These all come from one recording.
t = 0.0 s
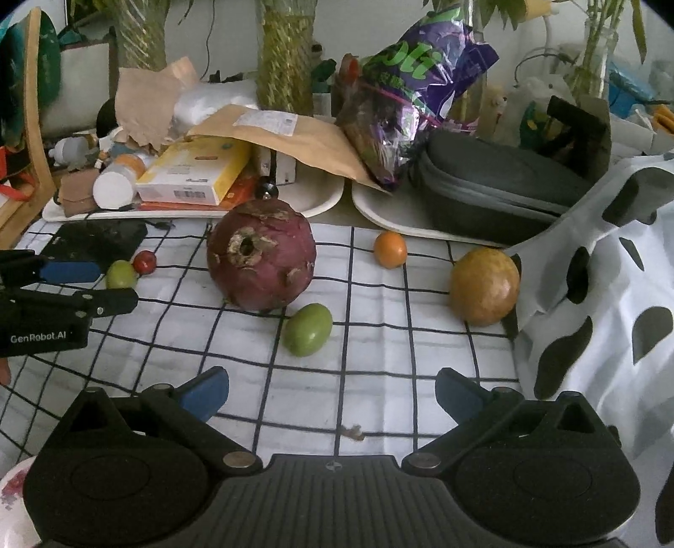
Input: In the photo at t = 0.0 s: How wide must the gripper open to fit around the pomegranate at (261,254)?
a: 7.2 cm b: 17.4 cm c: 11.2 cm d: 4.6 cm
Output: a
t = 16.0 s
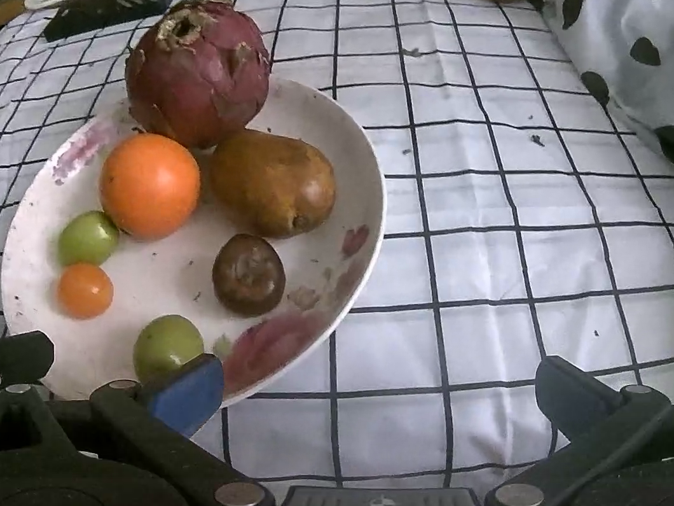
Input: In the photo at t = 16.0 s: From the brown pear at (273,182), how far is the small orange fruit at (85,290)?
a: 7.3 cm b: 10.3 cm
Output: b
